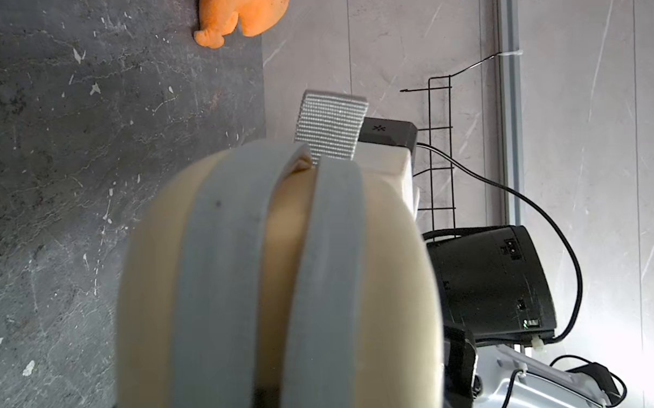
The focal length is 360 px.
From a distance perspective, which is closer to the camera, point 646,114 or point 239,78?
point 239,78

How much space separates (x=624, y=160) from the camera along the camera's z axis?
737mm

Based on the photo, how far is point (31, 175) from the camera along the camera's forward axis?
0.188m

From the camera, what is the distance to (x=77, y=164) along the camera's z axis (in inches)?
8.75

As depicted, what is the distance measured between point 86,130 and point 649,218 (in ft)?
2.971

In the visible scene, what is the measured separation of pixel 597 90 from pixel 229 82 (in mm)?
672

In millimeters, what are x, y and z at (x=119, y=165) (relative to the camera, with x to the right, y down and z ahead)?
(-165, -28, 265)

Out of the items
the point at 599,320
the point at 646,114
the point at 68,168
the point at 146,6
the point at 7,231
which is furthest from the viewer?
the point at 599,320

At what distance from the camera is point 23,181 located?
0.183 m

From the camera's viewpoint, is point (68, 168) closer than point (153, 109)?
Yes

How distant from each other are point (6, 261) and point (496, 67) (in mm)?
790

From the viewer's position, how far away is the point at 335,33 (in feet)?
2.456

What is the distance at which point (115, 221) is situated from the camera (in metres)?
0.262

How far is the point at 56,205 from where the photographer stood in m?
0.207

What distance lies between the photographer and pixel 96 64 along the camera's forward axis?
0.235 meters

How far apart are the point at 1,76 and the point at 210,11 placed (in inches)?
11.06

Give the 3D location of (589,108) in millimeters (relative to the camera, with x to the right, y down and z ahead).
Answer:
(478, -170, 729)

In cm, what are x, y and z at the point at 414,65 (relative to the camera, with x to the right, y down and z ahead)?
(17.5, -26.7, 74.5)

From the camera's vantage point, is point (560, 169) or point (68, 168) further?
point (560, 169)

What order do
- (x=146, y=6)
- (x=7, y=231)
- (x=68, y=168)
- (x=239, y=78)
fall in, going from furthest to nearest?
(x=239, y=78), (x=146, y=6), (x=68, y=168), (x=7, y=231)

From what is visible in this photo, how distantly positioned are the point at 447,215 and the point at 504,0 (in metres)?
0.397

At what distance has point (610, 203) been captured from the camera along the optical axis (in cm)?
74.9

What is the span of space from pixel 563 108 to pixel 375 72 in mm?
351
